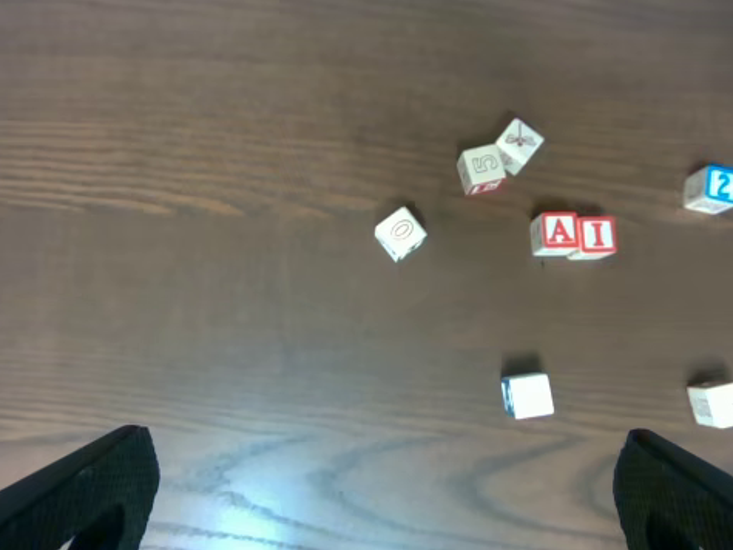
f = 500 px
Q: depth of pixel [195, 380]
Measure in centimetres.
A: 41.1 centimeters
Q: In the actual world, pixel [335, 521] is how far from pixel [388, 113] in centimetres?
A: 34.4 centimeters
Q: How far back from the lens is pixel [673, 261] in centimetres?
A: 42.6 centimeters
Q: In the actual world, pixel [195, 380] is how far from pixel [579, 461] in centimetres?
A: 31.9 centimeters
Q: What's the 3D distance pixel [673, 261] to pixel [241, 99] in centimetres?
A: 40.5 centimeters
